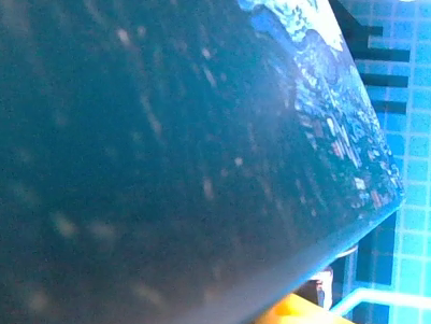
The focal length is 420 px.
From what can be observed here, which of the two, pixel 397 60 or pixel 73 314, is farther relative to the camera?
pixel 397 60

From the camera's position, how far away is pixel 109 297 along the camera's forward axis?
4.0cm

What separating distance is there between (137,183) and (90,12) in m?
0.02

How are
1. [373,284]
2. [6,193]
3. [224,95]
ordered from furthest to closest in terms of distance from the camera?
1. [373,284]
2. [224,95]
3. [6,193]

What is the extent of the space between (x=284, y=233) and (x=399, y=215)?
632mm

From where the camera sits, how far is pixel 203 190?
5.5 centimetres

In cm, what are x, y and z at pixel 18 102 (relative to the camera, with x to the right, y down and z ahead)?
(-1.8, -0.5, 3.8)

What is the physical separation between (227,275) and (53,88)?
1.20 inches

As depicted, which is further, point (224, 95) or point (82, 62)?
point (224, 95)

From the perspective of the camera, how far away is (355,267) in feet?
2.09

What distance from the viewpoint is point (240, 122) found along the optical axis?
68 millimetres

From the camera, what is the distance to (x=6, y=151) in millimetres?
36

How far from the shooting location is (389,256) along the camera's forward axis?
0.63m

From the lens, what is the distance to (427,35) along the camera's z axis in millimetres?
660

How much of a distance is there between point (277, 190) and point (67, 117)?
0.04 m

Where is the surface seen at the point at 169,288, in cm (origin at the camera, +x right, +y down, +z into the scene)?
(-0.5, 1.4, 4.6)

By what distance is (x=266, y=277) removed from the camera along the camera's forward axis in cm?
6.1
